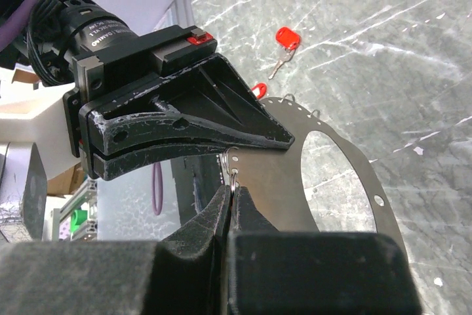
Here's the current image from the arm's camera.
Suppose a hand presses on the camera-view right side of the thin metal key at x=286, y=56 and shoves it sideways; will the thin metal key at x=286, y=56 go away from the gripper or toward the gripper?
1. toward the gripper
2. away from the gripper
1
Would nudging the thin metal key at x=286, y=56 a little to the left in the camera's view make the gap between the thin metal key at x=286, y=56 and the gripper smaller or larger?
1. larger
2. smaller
2
